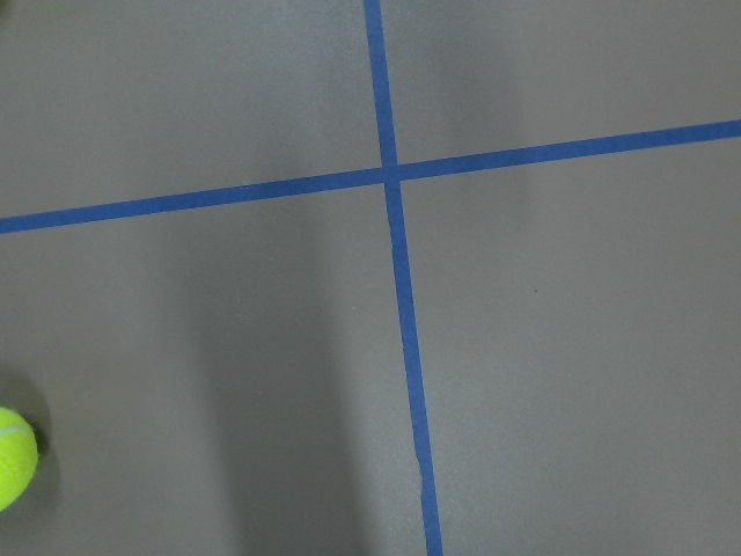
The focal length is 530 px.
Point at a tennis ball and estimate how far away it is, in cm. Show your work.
Position in the image: (19, 452)
Opposite edges: (19, 415), (19, 496)
Apparent size = 496 − 415 = 81 px
True size ≈ 4.8 cm
Distance from the camera = focal length × true size ÷ apparent size = 530 × 4.8 ÷ 81 = 31.4 cm
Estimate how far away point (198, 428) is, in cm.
35.2
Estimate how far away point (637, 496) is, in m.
0.339
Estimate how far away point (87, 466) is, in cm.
35.7
